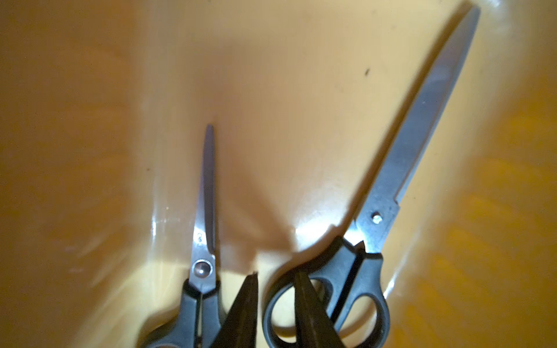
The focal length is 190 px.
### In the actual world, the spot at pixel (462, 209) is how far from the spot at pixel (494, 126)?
1.4 in.

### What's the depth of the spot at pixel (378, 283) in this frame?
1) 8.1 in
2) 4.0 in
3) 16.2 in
2) 4.0 in

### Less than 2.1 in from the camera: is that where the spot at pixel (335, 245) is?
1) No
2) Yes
1) No

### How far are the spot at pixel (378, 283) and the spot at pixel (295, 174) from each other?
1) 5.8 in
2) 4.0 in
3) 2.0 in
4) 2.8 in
4) 2.8 in

